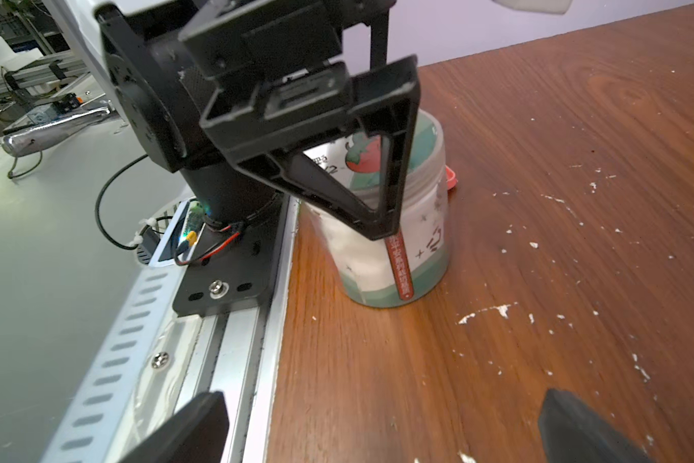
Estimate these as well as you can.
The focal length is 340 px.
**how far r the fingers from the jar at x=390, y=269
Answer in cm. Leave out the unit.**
11.4

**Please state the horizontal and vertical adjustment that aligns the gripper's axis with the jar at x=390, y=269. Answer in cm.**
0.5 right / 3.0 down

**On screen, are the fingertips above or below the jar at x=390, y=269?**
below

